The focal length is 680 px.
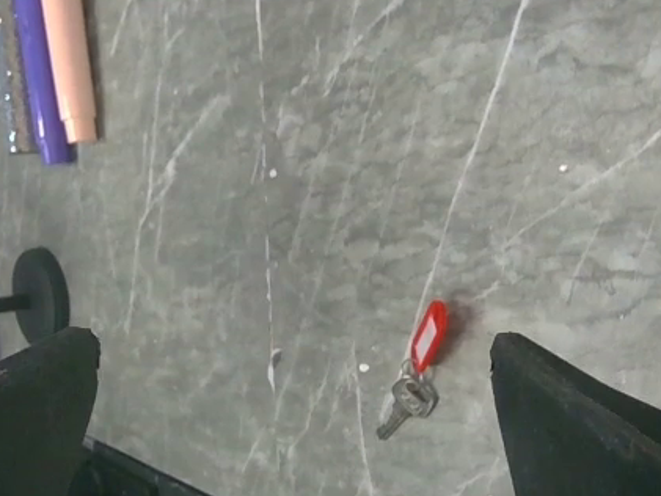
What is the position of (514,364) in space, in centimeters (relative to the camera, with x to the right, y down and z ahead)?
(3.5, 2.2, 13.1)

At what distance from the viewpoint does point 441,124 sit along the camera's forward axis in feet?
1.202

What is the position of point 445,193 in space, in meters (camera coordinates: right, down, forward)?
(0.061, -0.029, 0.369)

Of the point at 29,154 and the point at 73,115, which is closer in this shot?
the point at 73,115

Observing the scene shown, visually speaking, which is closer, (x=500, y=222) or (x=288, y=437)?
(x=500, y=222)

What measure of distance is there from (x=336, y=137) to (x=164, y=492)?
14.27 inches

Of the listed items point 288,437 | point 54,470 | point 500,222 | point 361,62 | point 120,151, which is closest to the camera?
point 54,470

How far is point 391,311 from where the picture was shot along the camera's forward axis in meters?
0.401

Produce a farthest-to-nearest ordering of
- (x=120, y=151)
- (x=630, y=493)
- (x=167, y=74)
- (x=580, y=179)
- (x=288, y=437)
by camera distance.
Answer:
(x=120, y=151)
(x=167, y=74)
(x=288, y=437)
(x=580, y=179)
(x=630, y=493)

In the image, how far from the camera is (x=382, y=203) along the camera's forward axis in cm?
39.9

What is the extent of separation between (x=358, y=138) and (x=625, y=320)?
0.181 meters

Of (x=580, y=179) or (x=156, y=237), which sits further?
(x=156, y=237)

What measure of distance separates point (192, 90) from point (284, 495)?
30.6 centimetres

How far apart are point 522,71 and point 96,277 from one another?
45.8cm

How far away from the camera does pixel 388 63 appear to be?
38.7cm

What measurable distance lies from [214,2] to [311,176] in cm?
15.8

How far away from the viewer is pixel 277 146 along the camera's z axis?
0.456 metres

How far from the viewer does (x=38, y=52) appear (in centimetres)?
62.1

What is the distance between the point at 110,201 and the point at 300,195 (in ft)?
0.806

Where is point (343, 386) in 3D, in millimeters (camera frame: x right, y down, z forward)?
(8, 88, 434)

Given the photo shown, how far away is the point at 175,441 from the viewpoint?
0.577 m

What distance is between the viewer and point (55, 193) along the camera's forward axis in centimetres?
68.8

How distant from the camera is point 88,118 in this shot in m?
0.600
